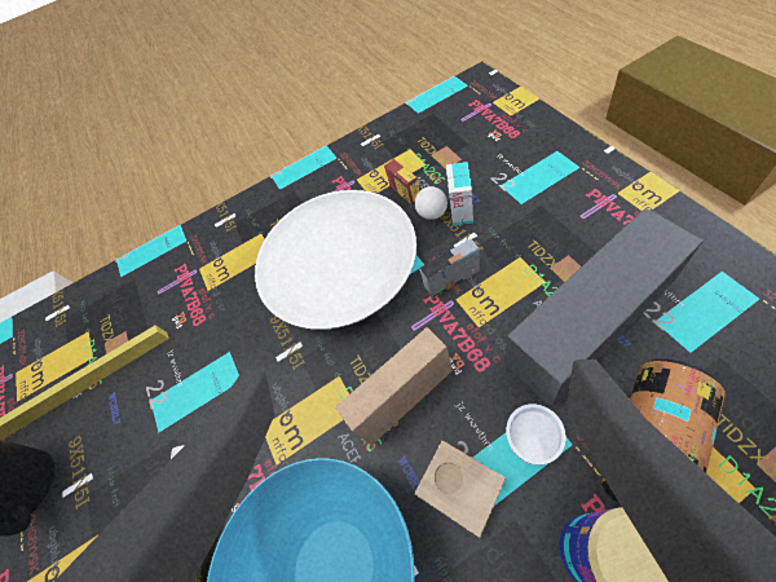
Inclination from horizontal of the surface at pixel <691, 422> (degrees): 13
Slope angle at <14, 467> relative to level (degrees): 88
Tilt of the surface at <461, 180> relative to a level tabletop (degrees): 0
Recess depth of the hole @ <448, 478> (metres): 0.006
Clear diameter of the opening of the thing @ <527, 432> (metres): 0.047
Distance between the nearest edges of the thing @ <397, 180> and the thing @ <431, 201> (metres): 0.014
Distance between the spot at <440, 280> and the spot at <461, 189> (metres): 0.113
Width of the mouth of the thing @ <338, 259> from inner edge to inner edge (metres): 0.202
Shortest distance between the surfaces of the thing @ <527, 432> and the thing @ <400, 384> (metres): 0.076
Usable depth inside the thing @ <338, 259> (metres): 0.024
